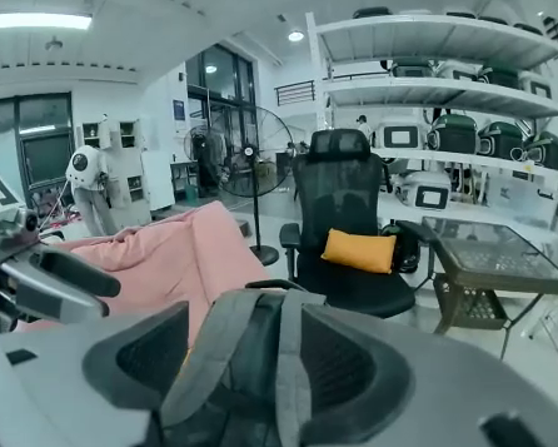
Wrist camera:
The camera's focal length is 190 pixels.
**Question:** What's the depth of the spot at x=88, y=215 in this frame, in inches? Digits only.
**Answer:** 61.2

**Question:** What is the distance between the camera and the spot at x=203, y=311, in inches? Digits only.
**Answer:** 20.4

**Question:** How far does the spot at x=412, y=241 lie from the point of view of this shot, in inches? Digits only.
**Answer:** 32.8

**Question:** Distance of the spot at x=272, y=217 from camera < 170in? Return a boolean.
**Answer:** True

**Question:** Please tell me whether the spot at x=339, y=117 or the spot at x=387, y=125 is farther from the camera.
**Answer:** spot at x=339, y=117

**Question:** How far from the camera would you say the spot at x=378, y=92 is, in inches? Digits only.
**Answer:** 42.5

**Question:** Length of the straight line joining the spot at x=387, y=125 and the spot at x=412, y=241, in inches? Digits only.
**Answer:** 33.1

